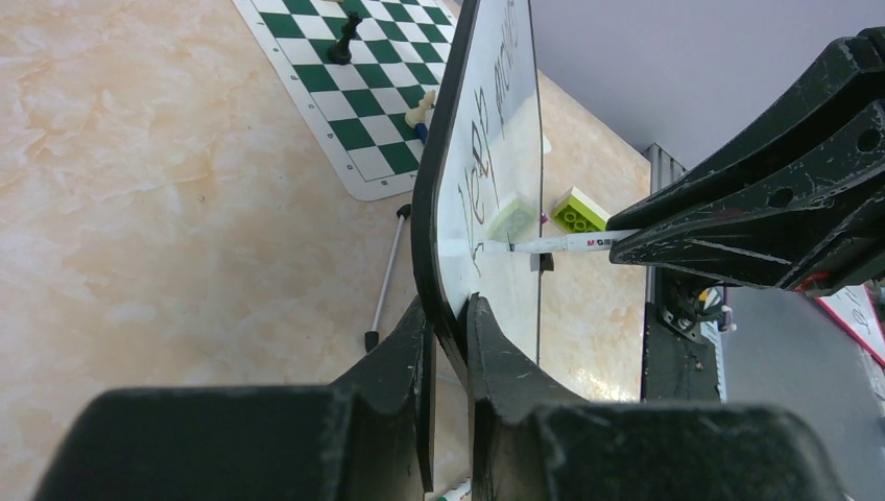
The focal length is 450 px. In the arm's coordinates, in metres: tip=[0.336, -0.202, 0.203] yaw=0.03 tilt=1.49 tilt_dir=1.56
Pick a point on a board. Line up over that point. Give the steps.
Board: pixel (355, 98)
Spot straight below the gripper: (449, 309)
Gap right in the image ≈ -0.016 m
Gap up in the image ≈ 0.332 m
Image right, in the arm's axes = (cos(yaw), sin(yaw)) = (cos(0.03), sin(0.03)) = (1.000, 0.030)
Image up, in the arm's axes = (-sin(yaw), cos(yaw)) = (-0.030, 1.000)
Move = gap right × image right + gap up × image up = -0.016 × (1.000, 0.030) + 0.332 × (-0.030, 1.000) = (-0.026, 0.332) m
New position = tip + move = (0.336, -0.202) + (-0.026, 0.332) = (0.310, 0.130) m
Distance to move = √((-0.026)² + 0.332²) = 0.333 m
Lined up before moving (within 0.02 m)? 0.333 ≥ 0.02, so no
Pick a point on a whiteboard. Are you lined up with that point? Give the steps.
Whiteboard: pixel (480, 162)
Spot straight below the gripper: (449, 309)
Gap right in the image ≈ 0.003 m
Gap up in the image ≈ 0.052 m
Image right, in the arm's axes = (cos(yaw), sin(yaw)) = (cos(0.03), sin(0.03)) = (1.000, 0.030)
Image up, in the arm's axes = (-sin(yaw), cos(yaw)) = (-0.030, 1.000)
Move = gap right × image right + gap up × image up = 0.003 × (1.000, 0.030) + 0.052 × (-0.030, 1.000) = (0.001, 0.052) m
New position = tip + move = (0.336, -0.202) + (0.001, 0.052) = (0.337, -0.150) m
Distance to move = √(0.001² + 0.052²) = 0.052 m
Lined up (within 0.02 m)? 0.052 ≥ 0.02, so no
